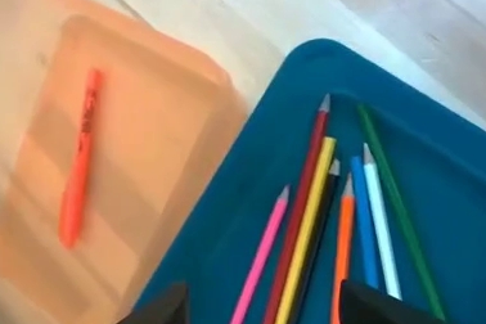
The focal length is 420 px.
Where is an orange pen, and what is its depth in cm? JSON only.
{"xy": [79, 158], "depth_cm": 32.1}
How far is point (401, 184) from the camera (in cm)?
24.8
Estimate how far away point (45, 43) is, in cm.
32.9
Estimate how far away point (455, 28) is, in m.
0.231
